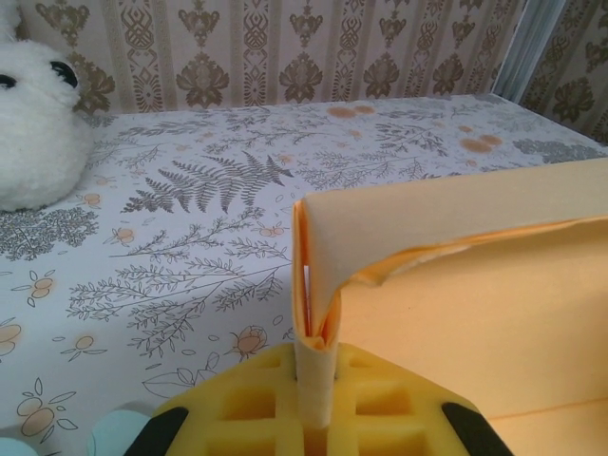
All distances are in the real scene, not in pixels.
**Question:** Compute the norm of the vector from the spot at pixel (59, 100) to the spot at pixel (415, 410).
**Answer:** around 31.0cm

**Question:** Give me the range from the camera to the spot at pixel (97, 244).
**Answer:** around 26.4cm

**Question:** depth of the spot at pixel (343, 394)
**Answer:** around 6.7cm

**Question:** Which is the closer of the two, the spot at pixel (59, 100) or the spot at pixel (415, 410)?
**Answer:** the spot at pixel (415, 410)

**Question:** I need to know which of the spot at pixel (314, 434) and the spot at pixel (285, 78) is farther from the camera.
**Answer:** the spot at pixel (285, 78)

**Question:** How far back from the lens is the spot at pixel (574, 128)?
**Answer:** around 62.5cm

